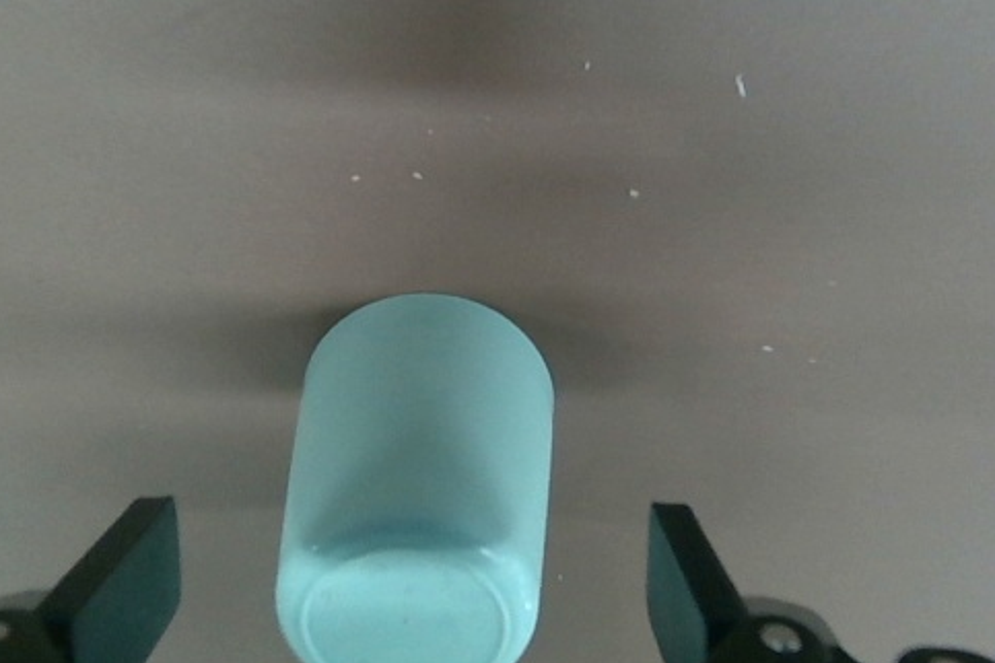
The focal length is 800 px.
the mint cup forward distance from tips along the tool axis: 1 cm
